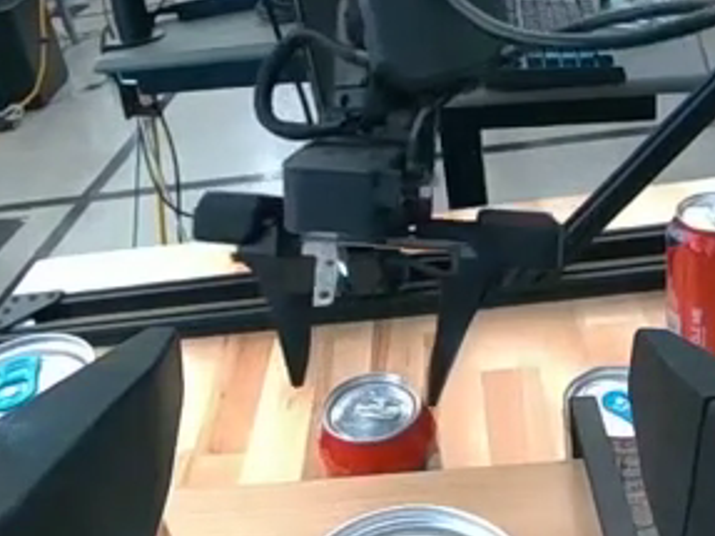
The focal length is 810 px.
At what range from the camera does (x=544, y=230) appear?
0.370 m

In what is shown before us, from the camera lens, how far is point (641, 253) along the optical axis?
714 mm

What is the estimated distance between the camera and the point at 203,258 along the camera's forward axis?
2.768ft

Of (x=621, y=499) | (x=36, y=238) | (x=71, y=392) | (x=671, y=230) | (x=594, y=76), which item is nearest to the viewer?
(x=71, y=392)

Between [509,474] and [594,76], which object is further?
[594,76]

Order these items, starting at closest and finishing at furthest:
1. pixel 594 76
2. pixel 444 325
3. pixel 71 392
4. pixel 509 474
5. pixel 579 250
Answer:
pixel 71 392 → pixel 509 474 → pixel 444 325 → pixel 579 250 → pixel 594 76

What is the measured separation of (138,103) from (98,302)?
463 mm

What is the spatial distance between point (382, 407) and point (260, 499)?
0.099m

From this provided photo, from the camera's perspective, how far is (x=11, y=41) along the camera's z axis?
402.3 cm

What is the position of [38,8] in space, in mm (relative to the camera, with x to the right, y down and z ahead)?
(-1753, -1423, 4274)

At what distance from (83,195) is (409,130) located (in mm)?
2941

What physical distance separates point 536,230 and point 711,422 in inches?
11.54

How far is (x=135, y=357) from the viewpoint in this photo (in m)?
0.093

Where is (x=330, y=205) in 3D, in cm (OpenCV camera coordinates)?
(-1.2, -2.7, 35.2)

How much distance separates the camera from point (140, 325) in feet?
2.436

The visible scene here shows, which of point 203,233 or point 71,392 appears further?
point 203,233

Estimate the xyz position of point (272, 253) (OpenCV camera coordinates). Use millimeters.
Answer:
(-44, -8, 411)

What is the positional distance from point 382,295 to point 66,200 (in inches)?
106.35

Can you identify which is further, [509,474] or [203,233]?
[203,233]

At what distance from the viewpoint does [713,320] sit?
550 mm

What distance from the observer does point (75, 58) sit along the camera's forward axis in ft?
15.408

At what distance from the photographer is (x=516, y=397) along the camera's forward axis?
602mm

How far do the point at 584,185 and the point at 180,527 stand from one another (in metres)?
2.361
